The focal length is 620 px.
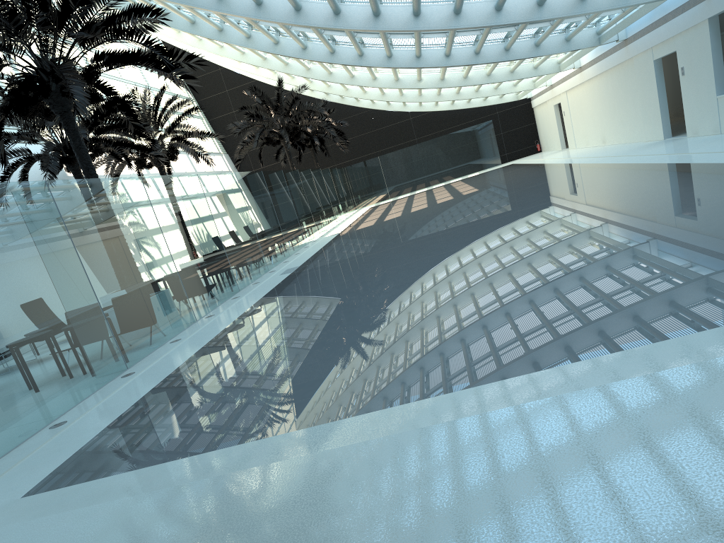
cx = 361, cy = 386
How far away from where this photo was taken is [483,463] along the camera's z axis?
3.07 metres

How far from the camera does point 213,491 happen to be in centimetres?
376

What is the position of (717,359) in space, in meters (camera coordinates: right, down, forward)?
(1.96, -0.15, 3.39)

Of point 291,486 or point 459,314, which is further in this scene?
point 459,314

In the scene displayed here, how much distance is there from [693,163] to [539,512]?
11861 millimetres

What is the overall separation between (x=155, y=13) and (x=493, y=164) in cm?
2996

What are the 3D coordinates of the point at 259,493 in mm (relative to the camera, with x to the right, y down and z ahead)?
(-585, 612, 3529)

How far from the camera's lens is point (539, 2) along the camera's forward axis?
1416 centimetres

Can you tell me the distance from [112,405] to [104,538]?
3.69 m

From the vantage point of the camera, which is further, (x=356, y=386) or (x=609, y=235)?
(x=609, y=235)

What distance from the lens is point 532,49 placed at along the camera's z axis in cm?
1998

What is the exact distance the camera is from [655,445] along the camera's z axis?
2.76 metres

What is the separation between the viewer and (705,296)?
14.9ft

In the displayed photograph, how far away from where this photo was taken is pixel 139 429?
574 centimetres

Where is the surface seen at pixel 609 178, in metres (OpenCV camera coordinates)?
(5.51, -4.63, 13.75)

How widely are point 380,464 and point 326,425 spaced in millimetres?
1033

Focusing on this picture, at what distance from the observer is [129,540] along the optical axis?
3.45 meters

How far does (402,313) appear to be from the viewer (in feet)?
23.1

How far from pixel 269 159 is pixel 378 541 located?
40618 mm

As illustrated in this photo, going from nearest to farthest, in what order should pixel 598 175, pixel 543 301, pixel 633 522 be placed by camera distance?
1. pixel 633 522
2. pixel 543 301
3. pixel 598 175

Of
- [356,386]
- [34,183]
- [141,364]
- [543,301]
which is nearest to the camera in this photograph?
[356,386]

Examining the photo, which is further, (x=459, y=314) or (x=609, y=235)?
(x=609, y=235)

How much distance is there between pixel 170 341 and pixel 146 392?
3121mm
